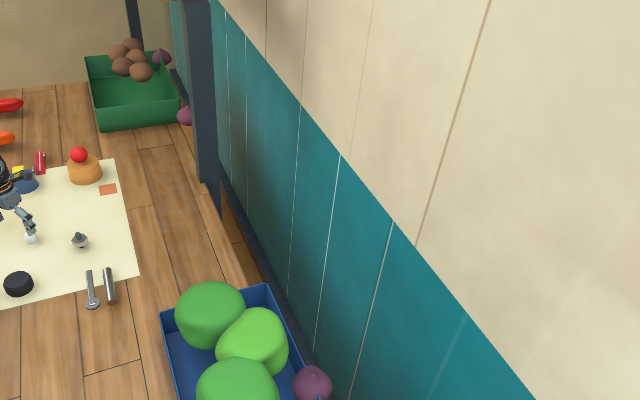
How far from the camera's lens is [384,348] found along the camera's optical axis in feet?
4.631

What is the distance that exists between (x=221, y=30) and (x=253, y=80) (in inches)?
19.27

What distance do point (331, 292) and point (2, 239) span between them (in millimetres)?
1039

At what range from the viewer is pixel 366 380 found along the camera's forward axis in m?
1.587

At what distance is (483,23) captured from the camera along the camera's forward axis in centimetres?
80.5

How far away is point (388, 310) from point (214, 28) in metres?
1.796

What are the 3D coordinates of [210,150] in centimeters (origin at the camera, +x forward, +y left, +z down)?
(165.4, 37.2, -16.8)

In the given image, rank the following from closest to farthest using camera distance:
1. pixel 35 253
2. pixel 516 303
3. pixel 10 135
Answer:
1. pixel 516 303
2. pixel 35 253
3. pixel 10 135

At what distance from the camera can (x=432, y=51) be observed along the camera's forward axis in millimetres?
939

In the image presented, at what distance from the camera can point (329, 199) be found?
1559 millimetres

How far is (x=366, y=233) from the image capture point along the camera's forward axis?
136.5cm

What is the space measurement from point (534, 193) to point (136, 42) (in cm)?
185.2

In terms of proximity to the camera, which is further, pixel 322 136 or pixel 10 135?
pixel 10 135

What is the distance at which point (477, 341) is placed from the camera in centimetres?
99.8

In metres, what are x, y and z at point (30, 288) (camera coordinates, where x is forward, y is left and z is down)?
(1.303, 0.775, 0.237)

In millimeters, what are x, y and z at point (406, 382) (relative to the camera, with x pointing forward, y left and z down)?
(1328, -236, 498)

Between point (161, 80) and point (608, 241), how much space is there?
6.725 feet

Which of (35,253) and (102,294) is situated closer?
(102,294)

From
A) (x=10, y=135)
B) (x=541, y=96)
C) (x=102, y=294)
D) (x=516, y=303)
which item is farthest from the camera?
(x=10, y=135)

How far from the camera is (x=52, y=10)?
3330 millimetres

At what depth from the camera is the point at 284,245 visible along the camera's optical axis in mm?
2131

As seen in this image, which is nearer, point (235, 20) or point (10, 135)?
point (10, 135)

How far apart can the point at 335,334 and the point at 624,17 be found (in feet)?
4.618
